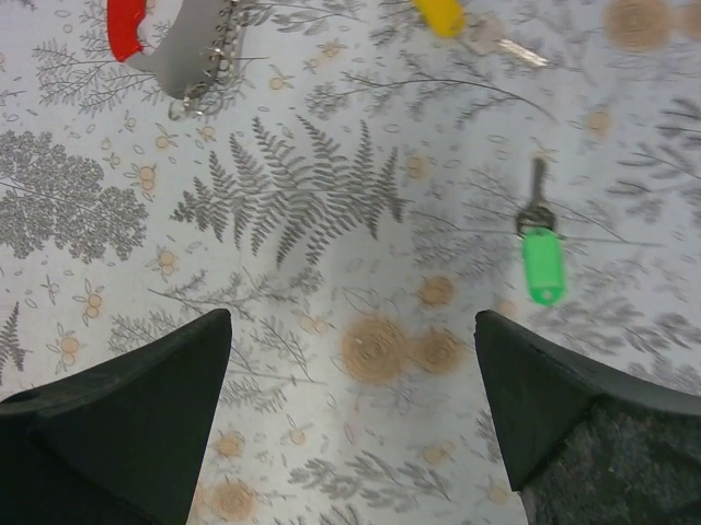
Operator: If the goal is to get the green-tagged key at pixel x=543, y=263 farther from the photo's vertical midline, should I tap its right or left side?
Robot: left
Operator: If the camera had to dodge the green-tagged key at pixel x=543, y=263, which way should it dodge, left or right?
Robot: left
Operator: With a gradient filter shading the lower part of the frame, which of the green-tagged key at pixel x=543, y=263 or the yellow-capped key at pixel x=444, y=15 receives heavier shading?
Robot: the green-tagged key
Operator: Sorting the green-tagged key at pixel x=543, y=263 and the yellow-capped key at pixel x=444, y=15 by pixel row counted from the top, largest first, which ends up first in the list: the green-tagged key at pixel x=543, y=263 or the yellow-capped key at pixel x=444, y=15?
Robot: the green-tagged key
